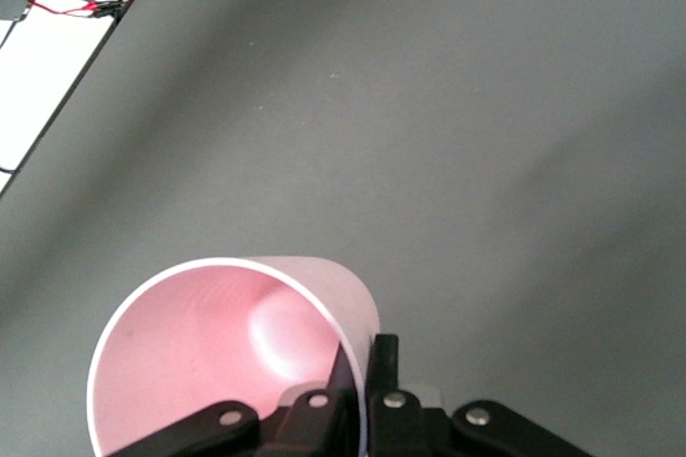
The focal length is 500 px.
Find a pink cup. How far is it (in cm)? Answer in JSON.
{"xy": [216, 329], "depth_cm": 19.6}
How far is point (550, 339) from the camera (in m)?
0.58
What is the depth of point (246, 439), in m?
0.11
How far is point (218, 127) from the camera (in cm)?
61.3
